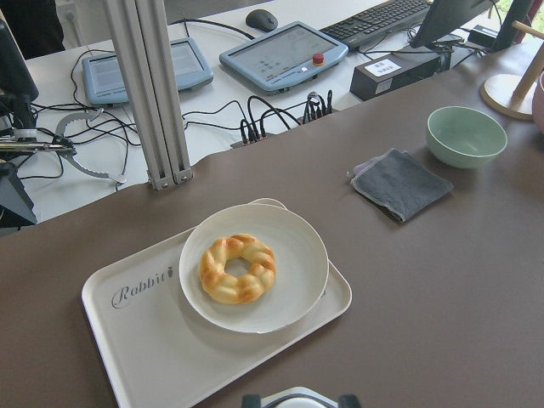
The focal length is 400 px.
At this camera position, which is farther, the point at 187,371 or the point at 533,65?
the point at 533,65

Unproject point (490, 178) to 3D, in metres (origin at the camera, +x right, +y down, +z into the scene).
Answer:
(0.375, -0.049, 0.681)

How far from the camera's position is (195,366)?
1.525ft

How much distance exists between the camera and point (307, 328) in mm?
498

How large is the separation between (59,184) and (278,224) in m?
0.478

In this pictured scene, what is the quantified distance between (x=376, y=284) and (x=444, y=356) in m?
0.119

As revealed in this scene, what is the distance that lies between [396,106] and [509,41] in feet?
1.439

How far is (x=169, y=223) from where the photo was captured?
1.955 ft

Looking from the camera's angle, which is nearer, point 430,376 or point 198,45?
point 430,376

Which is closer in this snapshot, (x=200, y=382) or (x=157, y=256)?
(x=200, y=382)

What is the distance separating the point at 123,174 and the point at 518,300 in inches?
28.26

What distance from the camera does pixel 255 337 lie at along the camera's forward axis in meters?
0.489

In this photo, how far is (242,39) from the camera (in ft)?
3.810

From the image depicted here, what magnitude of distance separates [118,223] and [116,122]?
1.323 ft

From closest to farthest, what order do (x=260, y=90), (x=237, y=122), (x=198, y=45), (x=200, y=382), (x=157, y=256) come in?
(x=200, y=382)
(x=157, y=256)
(x=237, y=122)
(x=260, y=90)
(x=198, y=45)

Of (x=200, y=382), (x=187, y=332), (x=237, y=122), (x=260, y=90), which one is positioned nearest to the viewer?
(x=200, y=382)

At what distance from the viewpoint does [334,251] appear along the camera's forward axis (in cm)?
57.5

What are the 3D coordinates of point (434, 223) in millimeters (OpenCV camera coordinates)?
(252, 27, 613)

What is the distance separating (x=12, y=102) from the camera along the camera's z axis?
77.7cm

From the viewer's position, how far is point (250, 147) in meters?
0.712

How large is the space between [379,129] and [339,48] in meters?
0.437

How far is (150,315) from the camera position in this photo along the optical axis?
0.503 meters

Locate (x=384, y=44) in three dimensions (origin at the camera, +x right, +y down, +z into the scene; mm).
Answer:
(329, -474, 1158)
